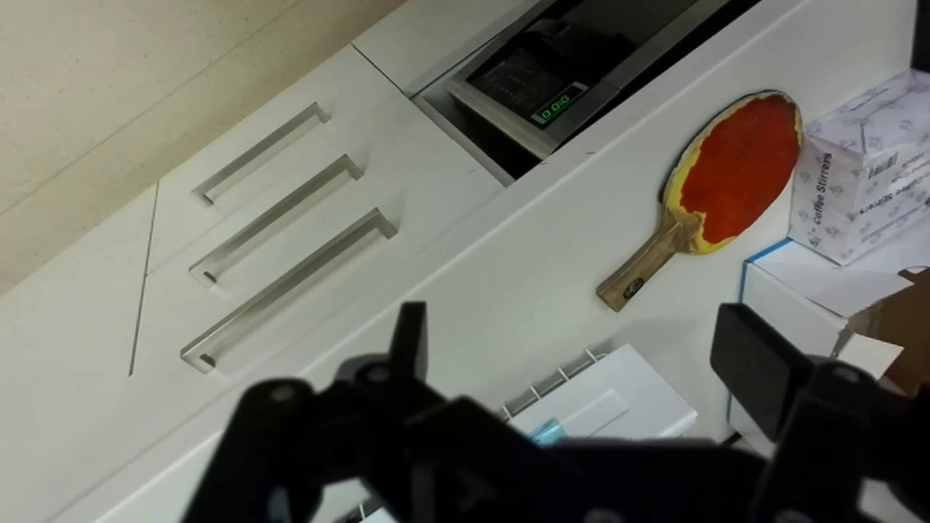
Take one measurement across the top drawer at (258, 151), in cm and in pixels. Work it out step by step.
True size: about 45.0 cm
Opposite edges: (154, 225), (377, 69)
Size in the image = sqrt((377 - 154)^2 + (225 - 69)^2) = 272 px
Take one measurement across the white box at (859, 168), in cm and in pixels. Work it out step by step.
True size: about 16.2 cm
Opposite edges: (859, 96), (859, 256)
Size in the image = 256 - 96 = 160 px
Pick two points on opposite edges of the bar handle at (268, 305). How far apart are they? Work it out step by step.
True size: about 23.6 cm
Opposite edges: (189, 364), (387, 219)
Size in the image = sqrt((387 - 189)^2 + (364 - 219)^2) = 245 px
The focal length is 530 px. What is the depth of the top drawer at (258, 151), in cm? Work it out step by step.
Depth = focal length * true size / size in the image = 530 * 45.0 / 272 = 87.7 cm
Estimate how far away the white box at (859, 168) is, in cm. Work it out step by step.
Depth = focal length * true size / size in the image = 530 * 16.2 / 160 = 53.7 cm
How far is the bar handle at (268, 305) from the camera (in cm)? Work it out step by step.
Depth = focal length * true size / size in the image = 530 * 23.6 / 245 = 51.1 cm
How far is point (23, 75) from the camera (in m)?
0.96
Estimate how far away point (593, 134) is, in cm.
45.2
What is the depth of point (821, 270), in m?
0.57
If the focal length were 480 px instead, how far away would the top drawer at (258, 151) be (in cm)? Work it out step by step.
Depth = focal length * true size / size in the image = 480 * 45.0 / 272 = 79.4 cm
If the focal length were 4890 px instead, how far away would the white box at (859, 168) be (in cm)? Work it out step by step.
Depth = focal length * true size / size in the image = 4890 * 16.2 / 160 = 495.1 cm
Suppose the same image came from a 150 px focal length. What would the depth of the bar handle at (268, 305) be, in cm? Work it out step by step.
Depth = focal length * true size / size in the image = 150 * 23.6 / 245 = 14.4 cm
